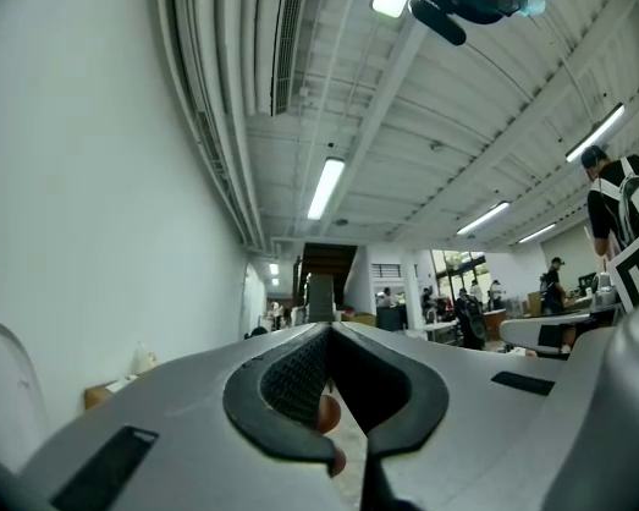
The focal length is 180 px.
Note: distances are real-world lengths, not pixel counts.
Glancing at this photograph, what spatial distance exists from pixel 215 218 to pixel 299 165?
129.1 centimetres

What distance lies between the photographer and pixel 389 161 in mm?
1982

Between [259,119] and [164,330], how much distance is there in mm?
2050

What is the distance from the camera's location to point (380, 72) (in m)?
1.019

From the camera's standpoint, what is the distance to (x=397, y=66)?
2.763 feet

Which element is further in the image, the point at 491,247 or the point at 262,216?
the point at 491,247

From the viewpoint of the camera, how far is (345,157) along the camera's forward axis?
193.1 cm

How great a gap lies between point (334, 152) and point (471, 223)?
283.6 cm

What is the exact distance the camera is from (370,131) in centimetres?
141.3

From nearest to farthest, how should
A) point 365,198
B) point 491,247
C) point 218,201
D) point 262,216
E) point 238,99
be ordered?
point 238,99
point 218,201
point 365,198
point 262,216
point 491,247

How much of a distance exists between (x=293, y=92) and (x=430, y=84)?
1.217 m

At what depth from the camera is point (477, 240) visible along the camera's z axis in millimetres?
3733

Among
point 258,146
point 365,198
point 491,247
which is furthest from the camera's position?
point 491,247

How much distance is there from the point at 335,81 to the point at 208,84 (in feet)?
3.246

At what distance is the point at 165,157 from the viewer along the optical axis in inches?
40.13

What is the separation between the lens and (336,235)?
377.5 centimetres

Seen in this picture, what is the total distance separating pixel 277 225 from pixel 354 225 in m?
1.473

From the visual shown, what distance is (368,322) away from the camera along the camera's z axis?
328.1 centimetres

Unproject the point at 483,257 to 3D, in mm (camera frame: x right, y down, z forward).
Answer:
(4349, 169, 3954)

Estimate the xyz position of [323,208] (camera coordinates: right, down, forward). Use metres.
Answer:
(0.047, -0.612, 2.340)

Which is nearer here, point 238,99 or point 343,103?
point 238,99

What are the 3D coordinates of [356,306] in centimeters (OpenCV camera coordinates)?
(81.6, 115.2, 408.5)

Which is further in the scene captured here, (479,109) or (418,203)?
(418,203)
